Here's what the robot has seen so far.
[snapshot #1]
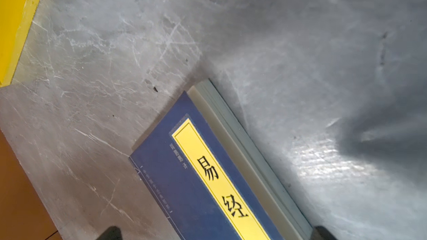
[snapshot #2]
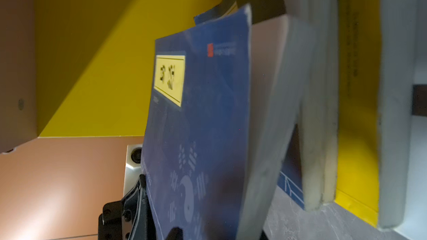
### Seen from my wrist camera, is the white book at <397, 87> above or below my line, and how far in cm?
5.2 up

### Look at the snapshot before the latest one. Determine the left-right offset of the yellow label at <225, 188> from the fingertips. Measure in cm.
0.9 right

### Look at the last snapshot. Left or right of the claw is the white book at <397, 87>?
right

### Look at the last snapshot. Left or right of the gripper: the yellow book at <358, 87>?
right

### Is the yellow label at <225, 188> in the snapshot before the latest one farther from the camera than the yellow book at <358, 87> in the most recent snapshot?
yes

